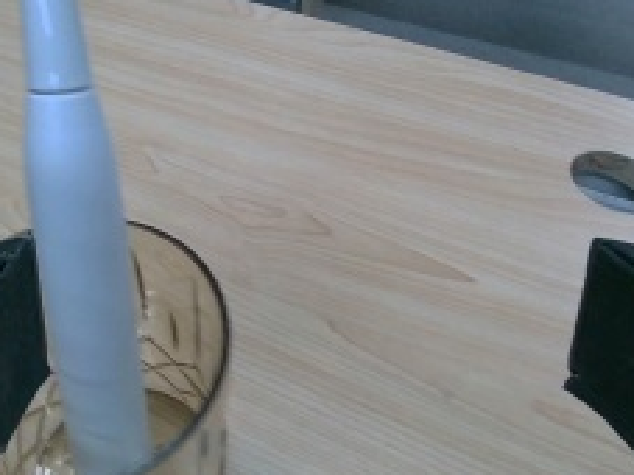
depth reading for the toothbrush located at 79,252:
14.2 cm.
depth reading for point 305,199:
31.9 cm.
depth reading for point 384,420:
24.7 cm.
depth reading for point 121,264:
15.3 cm.
depth reading for point 529,303:
29.2 cm.
depth reading for point 40,216:
13.9 cm.
